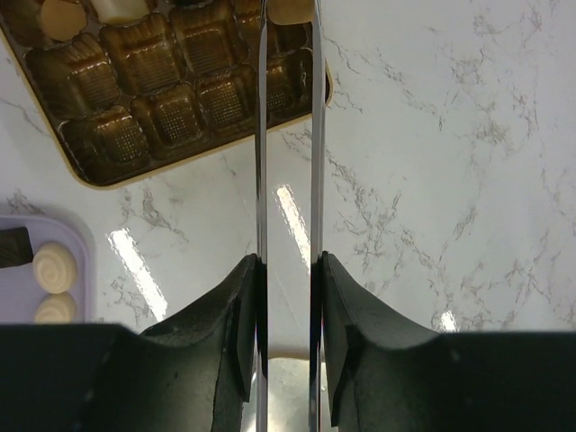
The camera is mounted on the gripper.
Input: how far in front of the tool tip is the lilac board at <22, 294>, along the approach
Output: Around 0.043 meters
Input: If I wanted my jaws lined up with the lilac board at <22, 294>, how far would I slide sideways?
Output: 0.203 meters to the left
